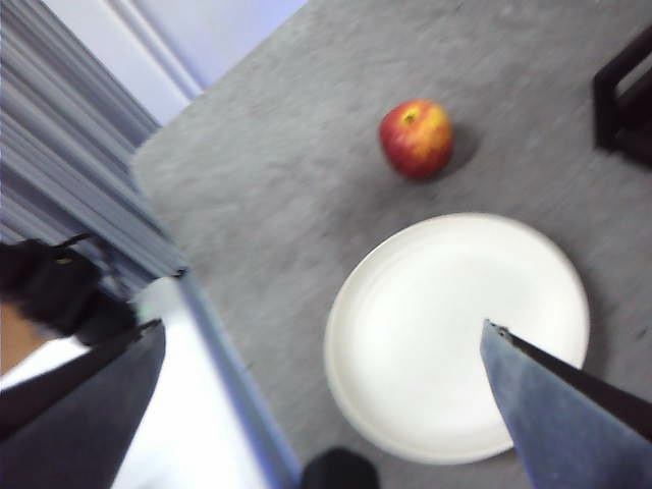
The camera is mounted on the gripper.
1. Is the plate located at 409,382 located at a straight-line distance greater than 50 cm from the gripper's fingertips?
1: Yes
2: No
2
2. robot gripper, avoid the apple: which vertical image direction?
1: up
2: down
2
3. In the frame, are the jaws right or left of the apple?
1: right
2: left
2
